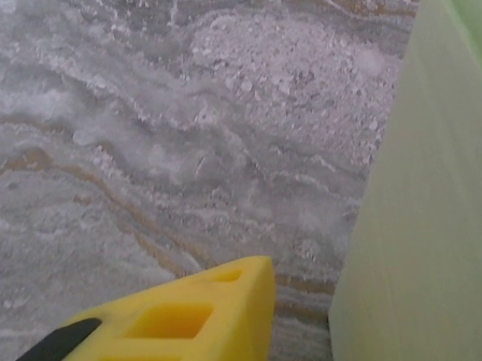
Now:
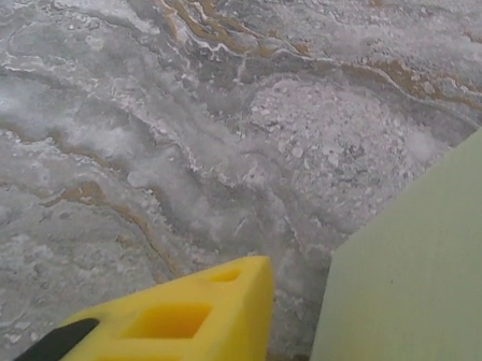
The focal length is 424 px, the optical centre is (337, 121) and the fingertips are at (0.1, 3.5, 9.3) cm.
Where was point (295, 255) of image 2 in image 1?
[260, 184]
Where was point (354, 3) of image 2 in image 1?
out of view
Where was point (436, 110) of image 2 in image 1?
[381, 25]
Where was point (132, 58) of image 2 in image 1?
[53, 16]
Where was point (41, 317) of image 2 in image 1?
[10, 285]
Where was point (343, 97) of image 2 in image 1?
[285, 25]
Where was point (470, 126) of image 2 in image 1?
[417, 36]
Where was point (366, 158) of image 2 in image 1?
[317, 82]
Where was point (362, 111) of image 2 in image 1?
[306, 36]
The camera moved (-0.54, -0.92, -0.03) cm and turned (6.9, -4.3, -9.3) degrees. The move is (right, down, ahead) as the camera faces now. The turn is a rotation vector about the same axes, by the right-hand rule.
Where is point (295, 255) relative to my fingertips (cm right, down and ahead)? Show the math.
In image 1: (260, 184)
Lens distortion: small
Without the rotation = (260, 184) rotated by (-6.9, 4.3, 9.3) degrees = (278, 225)
Shift in y = 225 − 255 = -30 px
Pixels from centre = 225 − 121 = 104 px
Depth = (focal length × move down − pixels from centre × move ahead) / shift = (424 × (-0.92) − 104 × (-0.03)) / (-30) = (-390.08 − (-3.12)) / (-30) = -386.96 / (-30) = 12.9 cm
Right of the camera = (x − centre x) × depth / focal length = (295 − 337) × 12.9 / 424 = -1.3 cm
Down from the camera = (y − centre y) × depth / focal length = (255 − 121) × 12.9 / 424 = 4.1 cm
From the fingertips = (right, down, depth) − fingertips = (-1.3, 4.1, 12.9) − (0.1, 3.5, 9.3) = (-1.4, 0.6, 3.6) cm
If I closed now, would that point be between the fingertips? no
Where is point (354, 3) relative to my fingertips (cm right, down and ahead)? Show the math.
In image 1: out of view, so can't triangulate
Depth ≈ 19.3 cm
Right of the camera = (x − centre x) × depth / focal length = (354 − 337) × 19.3 / 424 = 0.8 cm
Down from the camera = (y − centre y) × depth / focal length = (3 − 121) × 19.3 / 424 = -5.4 cm
From the fingertips = (right, down, depth) − fingertips = (0.8, -5.4, 19.3) − (0.1, 3.5, 9.3) = (0.7, -8.9, 10.0) cm
If I closed now, would that point be between the fingertips? no
